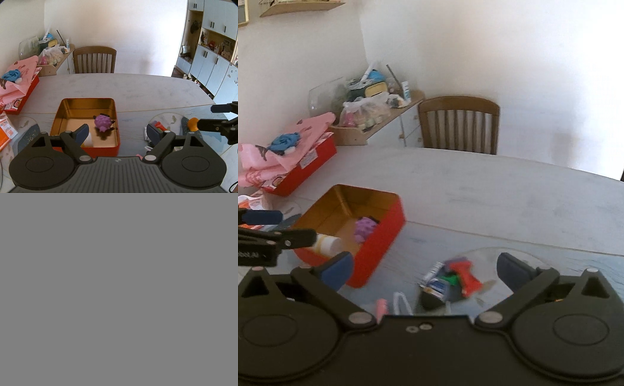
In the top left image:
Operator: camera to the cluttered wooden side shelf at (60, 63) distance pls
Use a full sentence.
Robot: The cluttered wooden side shelf at (60, 63) lies at roughly 69.2 cm from the camera.
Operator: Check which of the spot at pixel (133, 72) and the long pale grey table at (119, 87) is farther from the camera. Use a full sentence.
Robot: Between the spot at pixel (133, 72) and the long pale grey table at (119, 87), the more distant from the lens is the spot at pixel (133, 72).
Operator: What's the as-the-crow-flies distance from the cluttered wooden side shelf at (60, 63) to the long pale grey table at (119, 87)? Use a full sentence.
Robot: The Euclidean distance from the cluttered wooden side shelf at (60, 63) to the long pale grey table at (119, 87) measures 48.3 cm.
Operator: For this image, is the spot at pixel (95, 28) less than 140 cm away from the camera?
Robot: yes
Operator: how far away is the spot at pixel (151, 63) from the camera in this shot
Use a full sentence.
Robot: From the lens, the spot at pixel (151, 63) is about 132.7 cm away.
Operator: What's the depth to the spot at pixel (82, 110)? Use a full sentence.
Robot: The spot at pixel (82, 110) lies at roughly 39.6 cm from the camera.
